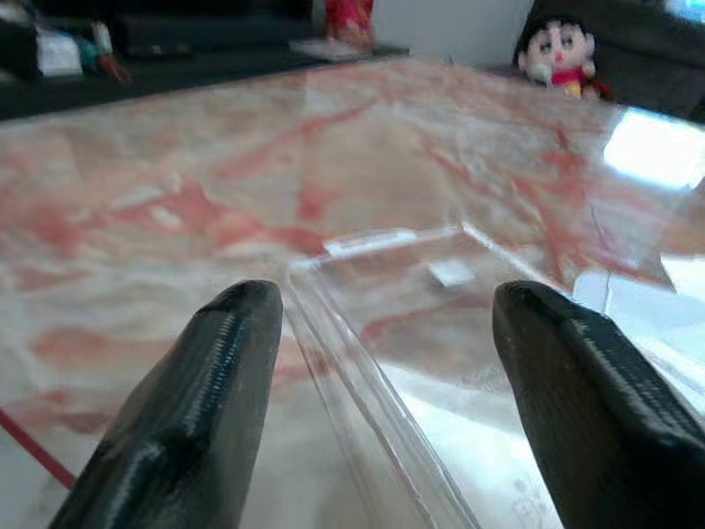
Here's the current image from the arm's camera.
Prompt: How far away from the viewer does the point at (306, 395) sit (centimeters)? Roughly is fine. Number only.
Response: 17

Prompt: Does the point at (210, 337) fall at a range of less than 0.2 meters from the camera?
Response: yes

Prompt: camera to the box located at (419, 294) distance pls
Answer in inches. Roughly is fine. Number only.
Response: 9

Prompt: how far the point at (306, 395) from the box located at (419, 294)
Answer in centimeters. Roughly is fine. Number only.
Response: 9

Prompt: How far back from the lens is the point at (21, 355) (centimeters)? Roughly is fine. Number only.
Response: 17

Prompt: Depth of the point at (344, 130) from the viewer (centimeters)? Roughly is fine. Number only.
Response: 43

